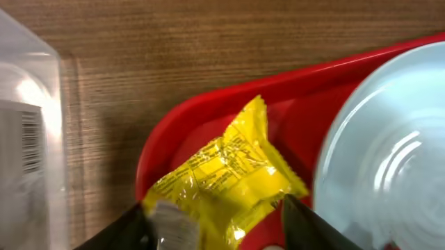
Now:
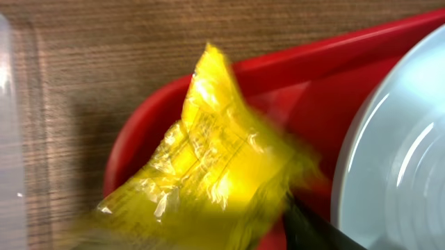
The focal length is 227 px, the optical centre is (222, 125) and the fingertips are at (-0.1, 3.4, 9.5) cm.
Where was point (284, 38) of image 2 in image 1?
[271, 66]
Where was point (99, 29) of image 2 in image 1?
[125, 59]
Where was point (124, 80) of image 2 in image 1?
[145, 98]
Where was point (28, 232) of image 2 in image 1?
[68, 220]
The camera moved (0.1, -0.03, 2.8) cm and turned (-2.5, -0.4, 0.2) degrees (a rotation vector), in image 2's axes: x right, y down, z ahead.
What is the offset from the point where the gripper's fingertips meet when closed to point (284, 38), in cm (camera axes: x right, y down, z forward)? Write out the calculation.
Same point in image 1: (271, 66)
Lens distortion: small
Corrected for the turn = (271, 66) rotated by (2.5, 0.4, -0.2) degrees = (273, 55)
Disparity in y = 55 - 38 = 17 px
Pixels from centre = 55 - 125 = -70 px
Depth = (focal length * move down - pixels from centre * move ahead) / disparity = (227 * (-0.03) - (-70) * 2.8) / 17 = (-6.81 - (-196)) / 17 = 189.19 / 17 = 11.1 cm
Right of the camera = (x - centre x) * depth / focal length = (284 - 222) * 11.1 / 227 = 3.0 cm
Down from the camera = (y - centre y) * depth / focal length = (38 - 125) * 11.1 / 227 = -4.3 cm
From the fingertips = (right, down, depth) - fingertips = (3.0, -4.3, 11.1) - (-0.1, 3.4, 9.5) = (3.1, -7.7, 1.6) cm
Between the fingers? no
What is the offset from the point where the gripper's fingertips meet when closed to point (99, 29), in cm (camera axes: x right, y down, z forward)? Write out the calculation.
Same point in image 1: (125, 59)
Lens distortion: small
Corrected for the turn = (125, 59) rotated by (2.5, 0.4, -0.2) degrees = (125, 49)
Disparity in x = 125 - 99 = 26 px
Pixels from centre = 125 - 222 = -97 px
Depth = (focal length * move right - pixels from centre * move ahead) / disparity = (227 * 0.1 - (-97) * 2.8) / 26 = (22.7 - (-271.6)) / 26 = 294.3 / 26 = 11.3 cm
Right of the camera = (x - centre x) * depth / focal length = (99 - 222) * 11.3 / 227 = -6.1 cm
Down from the camera = (y - centre y) * depth / focal length = (29 - 125) * 11.3 / 227 = -4.8 cm
From the fingertips = (right, down, depth) - fingertips = (-6.1, -4.8, 11.3) - (-0.1, 3.4, 9.5) = (-6.0, -8.2, 1.8) cm
Between the fingers? no
